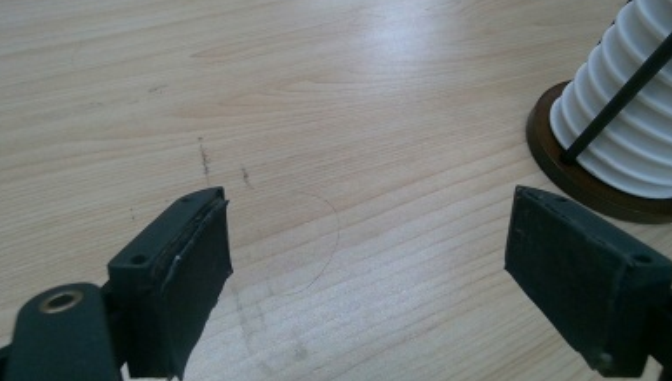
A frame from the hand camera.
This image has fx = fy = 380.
[request] Q: distance between the surface at <53, 251> and the surface at <604, 235>? Measure in centimetres. Reply in plain English.
[reply] They're about 22.9 cm apart.
[request] Compute the depth of the surface at <199, 98> in camera coordinates. Measure in centimetres. Reply in plain English.
[reply] Looks like 25.1 cm.
[request] Which is more close to camera, the surface at <613, 317> or the surface at <53, 251>? Reply in plain English.
[reply] I'd say the surface at <613, 317>.
[request] Depth reading at the surface at <295, 136>? Measure in centimetres. Reply in plain English.
[reply] It's roughly 23.7 cm from the lens.
[request] checking depth order, the surface at <604, 235> or the surface at <75, 141> nearer the camera? Reply in plain English.
[reply] The surface at <604, 235> is the nearer one.
[request] Find the depth of the surface at <411, 101>. Measure in centimetres. Reply in plain English.
[reply] That's 25.8 cm.
